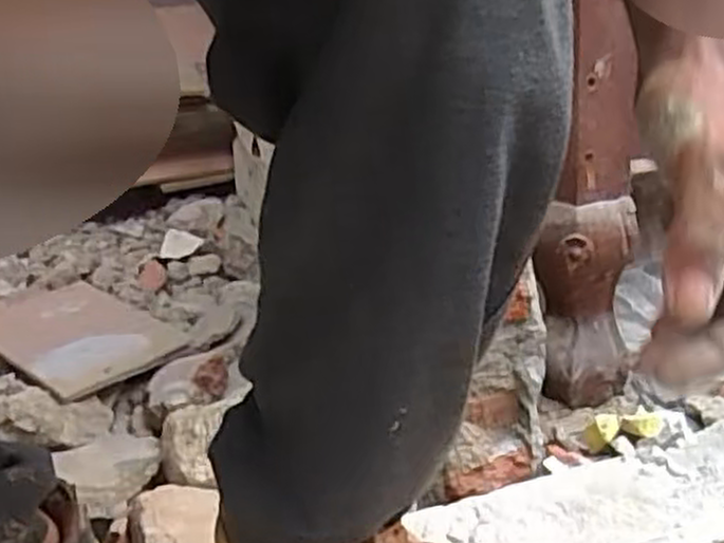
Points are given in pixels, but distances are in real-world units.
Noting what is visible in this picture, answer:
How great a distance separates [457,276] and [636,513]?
16.36 inches

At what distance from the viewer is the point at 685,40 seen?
0.33 m

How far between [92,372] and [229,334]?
6.61 inches

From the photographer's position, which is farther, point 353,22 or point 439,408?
point 439,408

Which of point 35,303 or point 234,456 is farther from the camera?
point 35,303

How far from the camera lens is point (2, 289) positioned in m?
1.15

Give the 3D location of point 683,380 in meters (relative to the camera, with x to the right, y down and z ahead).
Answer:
(0.126, 0.043, 0.321)

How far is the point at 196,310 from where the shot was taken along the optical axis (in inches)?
42.83

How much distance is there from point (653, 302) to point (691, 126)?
0.98 m

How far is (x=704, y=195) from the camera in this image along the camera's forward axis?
295 millimetres

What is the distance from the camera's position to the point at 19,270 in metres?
1.18

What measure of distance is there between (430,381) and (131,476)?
50.8cm

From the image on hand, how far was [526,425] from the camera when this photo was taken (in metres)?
0.92

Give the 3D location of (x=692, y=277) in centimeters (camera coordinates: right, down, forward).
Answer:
(11.9, 0.2, 29.3)

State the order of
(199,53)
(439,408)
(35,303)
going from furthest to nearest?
(199,53)
(35,303)
(439,408)

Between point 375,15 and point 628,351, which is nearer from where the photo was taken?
point 375,15

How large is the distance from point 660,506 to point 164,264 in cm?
77.8

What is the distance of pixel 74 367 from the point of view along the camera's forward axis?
92.4 centimetres

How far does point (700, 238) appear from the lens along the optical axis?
0.961ft

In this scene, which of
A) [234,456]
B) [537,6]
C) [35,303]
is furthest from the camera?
[35,303]

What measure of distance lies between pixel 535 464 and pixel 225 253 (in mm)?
526

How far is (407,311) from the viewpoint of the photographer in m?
0.35

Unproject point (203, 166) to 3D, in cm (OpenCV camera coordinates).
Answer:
(-25.7, -17.1, 136.7)
